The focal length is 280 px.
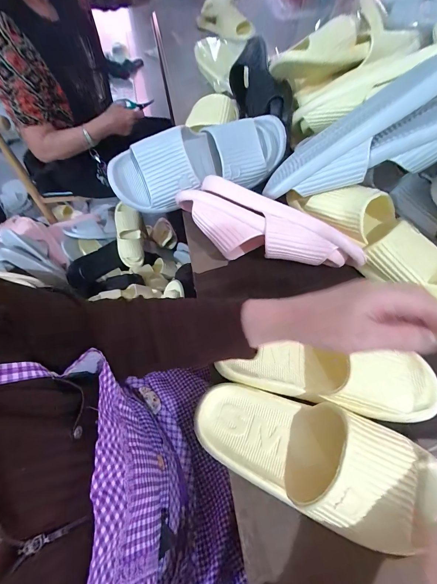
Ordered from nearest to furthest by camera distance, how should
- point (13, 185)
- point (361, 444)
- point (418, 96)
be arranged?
point (361, 444) < point (418, 96) < point (13, 185)

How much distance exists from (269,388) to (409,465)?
14.6 centimetres

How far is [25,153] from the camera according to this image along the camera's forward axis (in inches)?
36.26

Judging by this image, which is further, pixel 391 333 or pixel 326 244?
pixel 326 244

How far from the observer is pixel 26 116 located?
0.724m

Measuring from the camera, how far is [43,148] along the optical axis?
0.780 meters

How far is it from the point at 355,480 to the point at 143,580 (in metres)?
0.191

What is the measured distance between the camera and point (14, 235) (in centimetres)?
106.2

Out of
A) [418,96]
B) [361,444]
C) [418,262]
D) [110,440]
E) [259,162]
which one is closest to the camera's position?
[110,440]

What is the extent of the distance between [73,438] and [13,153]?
110.2 centimetres

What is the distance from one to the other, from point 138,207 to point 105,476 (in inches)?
15.91

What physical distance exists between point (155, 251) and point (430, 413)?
1223mm

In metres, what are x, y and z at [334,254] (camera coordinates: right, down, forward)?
(0.154, -0.051, 0.375)

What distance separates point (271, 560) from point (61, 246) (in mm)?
1211

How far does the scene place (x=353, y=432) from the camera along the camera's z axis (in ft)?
0.884

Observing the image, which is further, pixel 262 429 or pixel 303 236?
pixel 303 236

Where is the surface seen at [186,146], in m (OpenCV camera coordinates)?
(-0.056, -0.258, 0.484)

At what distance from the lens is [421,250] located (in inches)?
15.87

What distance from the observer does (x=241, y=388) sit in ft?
1.102

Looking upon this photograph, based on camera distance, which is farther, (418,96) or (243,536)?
(418,96)

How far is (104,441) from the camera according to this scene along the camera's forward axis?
0.208 m

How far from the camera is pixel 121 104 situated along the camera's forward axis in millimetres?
803

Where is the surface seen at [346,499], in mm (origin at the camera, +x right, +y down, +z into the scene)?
(113, 183, 252)
